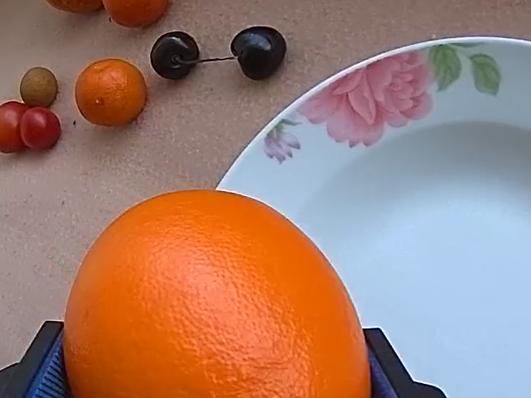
[INFO] the dark cherry near (260, 48) depth (from camera): 8.4 in
[INFO] the white floral plate near (509, 208) depth (from camera): 5.7 in
[INFO] the big orange near (214, 339) depth (from camera): 3.3 in
